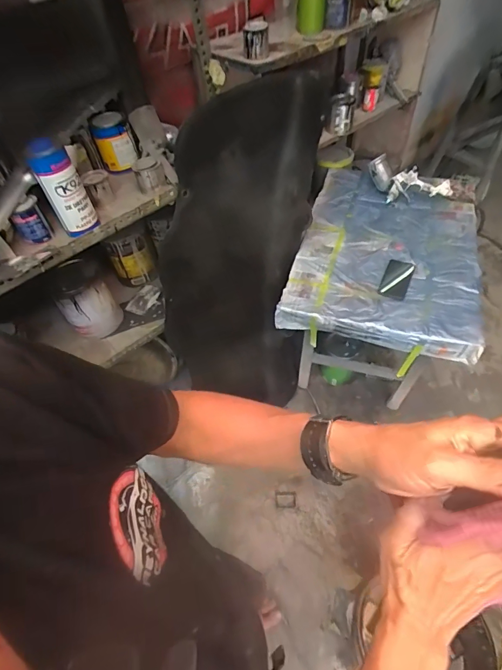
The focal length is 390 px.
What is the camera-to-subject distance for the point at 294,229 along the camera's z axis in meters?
1.308

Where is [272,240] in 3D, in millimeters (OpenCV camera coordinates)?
(71, -308, 1258)

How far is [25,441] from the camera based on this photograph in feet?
0.762

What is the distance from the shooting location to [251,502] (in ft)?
4.848

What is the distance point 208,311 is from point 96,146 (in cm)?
60.0

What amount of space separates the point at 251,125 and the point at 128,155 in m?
0.408

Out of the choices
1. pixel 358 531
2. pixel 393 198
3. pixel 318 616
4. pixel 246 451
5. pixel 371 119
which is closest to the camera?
pixel 246 451

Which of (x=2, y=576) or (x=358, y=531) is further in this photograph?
(x=358, y=531)

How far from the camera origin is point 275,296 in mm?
1364

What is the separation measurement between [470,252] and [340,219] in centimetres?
46.2

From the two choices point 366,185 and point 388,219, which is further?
point 366,185

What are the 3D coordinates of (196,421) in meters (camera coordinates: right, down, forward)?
(-0.057, 0.091, 0.405)

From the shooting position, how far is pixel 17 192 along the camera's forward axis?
845 millimetres

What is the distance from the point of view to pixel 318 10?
1.377m

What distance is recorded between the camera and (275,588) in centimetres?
109.0

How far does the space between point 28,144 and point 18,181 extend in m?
0.093

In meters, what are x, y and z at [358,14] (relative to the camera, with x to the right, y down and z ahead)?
(0.420, -1.255, 1.509)

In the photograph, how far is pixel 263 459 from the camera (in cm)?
38.1

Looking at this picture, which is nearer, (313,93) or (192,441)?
(192,441)

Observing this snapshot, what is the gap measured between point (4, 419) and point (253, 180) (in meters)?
0.984

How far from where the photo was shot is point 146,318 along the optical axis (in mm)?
1341

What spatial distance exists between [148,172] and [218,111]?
0.770ft

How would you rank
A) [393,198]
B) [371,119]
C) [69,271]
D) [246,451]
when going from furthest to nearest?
1. [371,119]
2. [393,198]
3. [69,271]
4. [246,451]
